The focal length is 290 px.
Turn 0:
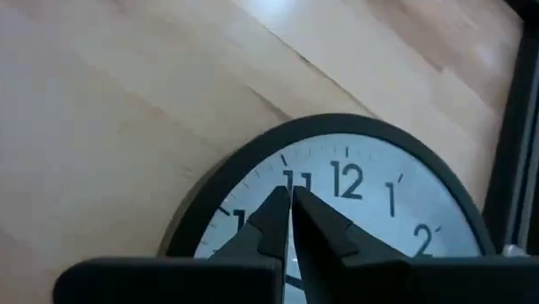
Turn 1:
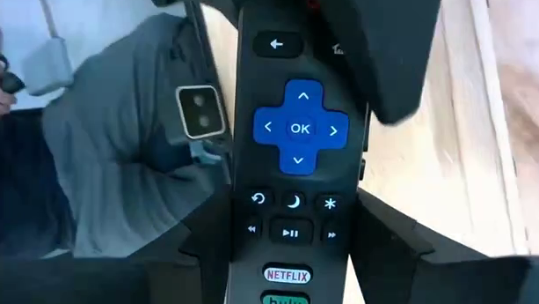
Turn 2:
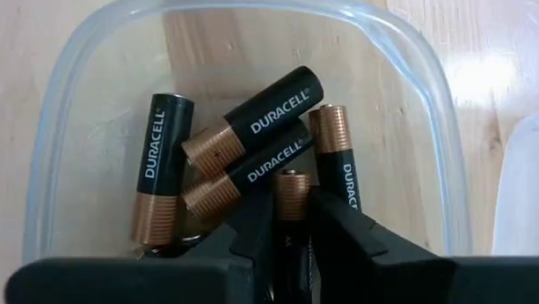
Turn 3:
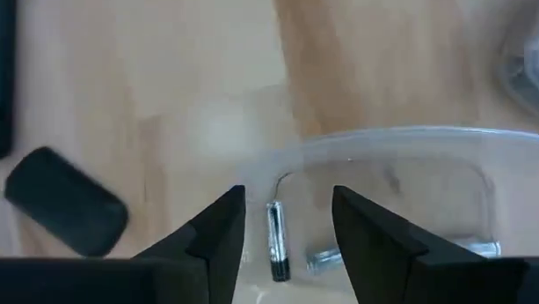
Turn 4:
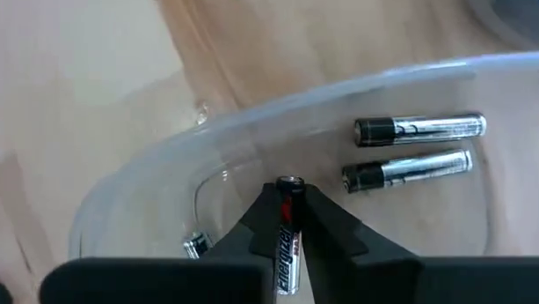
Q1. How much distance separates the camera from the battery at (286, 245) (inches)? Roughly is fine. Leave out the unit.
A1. 4

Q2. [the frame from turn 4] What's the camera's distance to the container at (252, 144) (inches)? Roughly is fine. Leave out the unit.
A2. 4

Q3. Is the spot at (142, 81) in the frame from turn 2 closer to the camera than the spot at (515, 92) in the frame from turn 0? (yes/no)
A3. Yes.

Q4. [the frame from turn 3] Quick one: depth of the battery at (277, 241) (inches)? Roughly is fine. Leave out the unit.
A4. 7

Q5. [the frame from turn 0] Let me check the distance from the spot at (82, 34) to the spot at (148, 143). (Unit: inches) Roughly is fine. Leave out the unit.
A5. 3

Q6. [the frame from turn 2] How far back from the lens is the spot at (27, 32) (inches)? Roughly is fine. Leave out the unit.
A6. 4

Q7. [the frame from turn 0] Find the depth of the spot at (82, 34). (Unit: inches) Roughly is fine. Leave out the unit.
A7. 7

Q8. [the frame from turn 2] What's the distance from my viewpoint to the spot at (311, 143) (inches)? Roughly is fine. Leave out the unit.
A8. 4

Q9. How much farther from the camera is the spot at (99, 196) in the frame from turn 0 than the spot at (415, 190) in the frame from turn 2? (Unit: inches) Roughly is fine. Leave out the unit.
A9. 1

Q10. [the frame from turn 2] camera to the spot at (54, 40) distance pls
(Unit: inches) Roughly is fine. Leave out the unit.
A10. 4

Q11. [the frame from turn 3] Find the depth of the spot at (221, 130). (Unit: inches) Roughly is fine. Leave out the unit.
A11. 7

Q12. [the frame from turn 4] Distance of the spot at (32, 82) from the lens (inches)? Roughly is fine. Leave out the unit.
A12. 4

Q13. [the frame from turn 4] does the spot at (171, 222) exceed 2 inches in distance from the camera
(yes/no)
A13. Yes.

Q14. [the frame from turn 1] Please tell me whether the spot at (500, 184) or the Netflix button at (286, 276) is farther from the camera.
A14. spot at (500, 184)

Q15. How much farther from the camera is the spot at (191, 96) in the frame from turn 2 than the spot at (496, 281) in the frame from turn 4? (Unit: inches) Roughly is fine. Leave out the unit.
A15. 3

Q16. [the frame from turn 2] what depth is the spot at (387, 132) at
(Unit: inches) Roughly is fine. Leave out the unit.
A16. 5

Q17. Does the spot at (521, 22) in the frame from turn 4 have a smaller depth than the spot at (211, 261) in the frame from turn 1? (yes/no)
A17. No.

